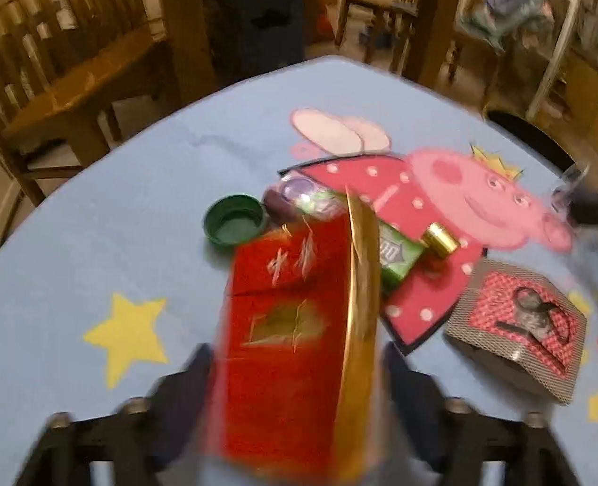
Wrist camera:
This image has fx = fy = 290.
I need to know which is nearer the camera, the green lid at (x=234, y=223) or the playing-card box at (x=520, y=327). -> The playing-card box.
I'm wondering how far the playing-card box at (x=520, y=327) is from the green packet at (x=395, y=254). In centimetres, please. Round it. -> Around 7 centimetres.
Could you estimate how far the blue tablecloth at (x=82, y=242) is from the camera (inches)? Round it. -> About 6 inches from the camera.
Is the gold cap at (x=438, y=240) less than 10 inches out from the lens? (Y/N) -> Y
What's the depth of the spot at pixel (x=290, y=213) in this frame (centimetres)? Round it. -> Close to 14 centimetres.
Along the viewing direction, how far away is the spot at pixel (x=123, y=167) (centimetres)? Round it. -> I'd say 19 centimetres.
